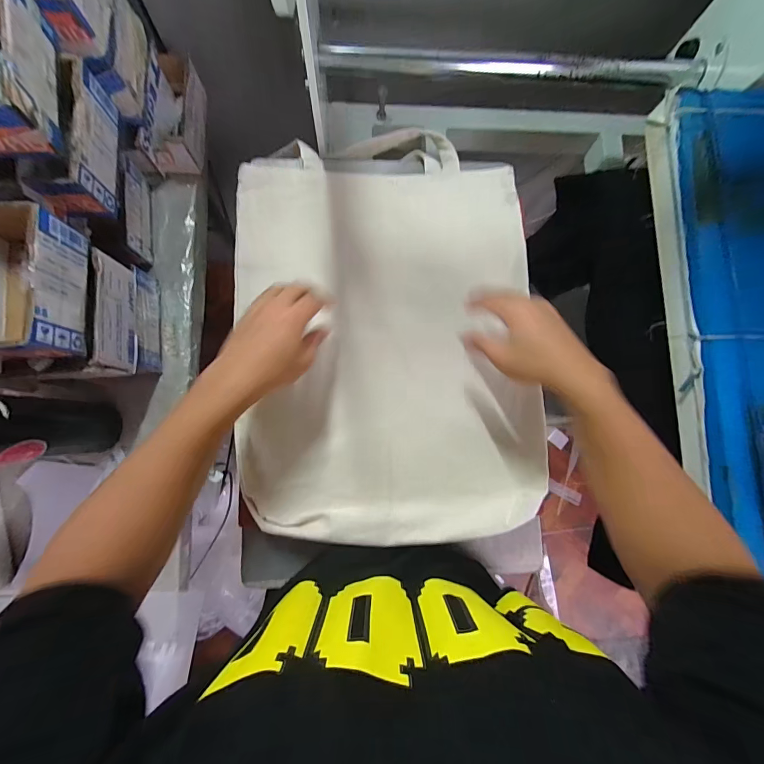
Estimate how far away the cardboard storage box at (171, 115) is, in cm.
59.8
